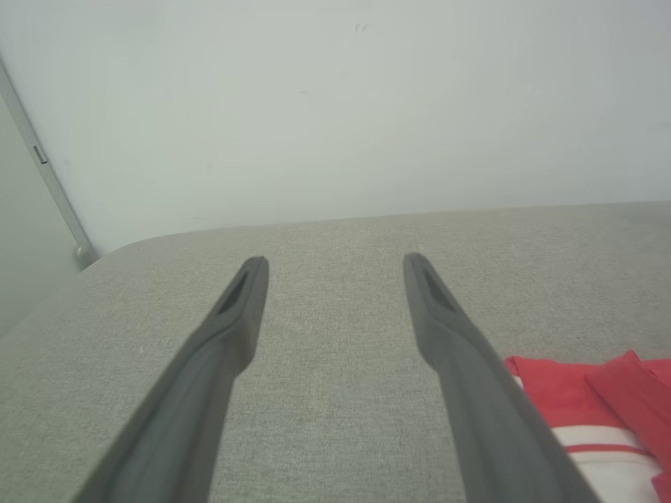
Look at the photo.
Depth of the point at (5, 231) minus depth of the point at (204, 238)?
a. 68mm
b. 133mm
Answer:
b
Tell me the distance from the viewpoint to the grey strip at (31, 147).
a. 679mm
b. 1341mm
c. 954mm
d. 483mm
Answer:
a
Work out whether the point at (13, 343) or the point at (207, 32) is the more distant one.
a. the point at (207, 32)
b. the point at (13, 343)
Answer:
a
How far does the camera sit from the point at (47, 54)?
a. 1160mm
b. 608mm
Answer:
b
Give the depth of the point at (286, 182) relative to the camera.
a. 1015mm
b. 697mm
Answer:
b
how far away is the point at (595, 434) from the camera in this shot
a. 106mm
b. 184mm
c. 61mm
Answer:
b
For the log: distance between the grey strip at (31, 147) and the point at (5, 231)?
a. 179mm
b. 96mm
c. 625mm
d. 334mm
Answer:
a
